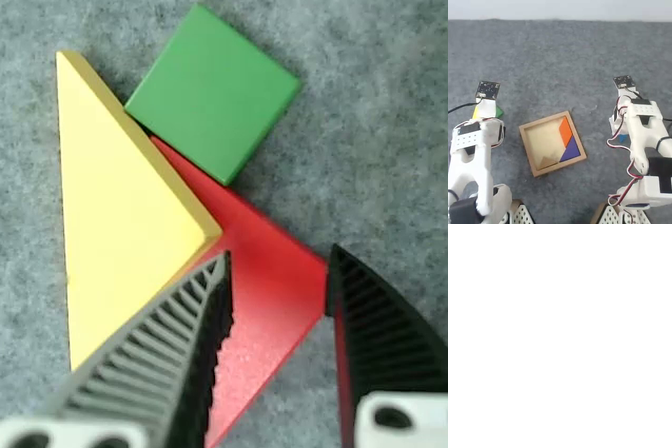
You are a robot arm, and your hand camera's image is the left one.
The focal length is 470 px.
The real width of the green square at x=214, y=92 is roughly 3.6 cm.
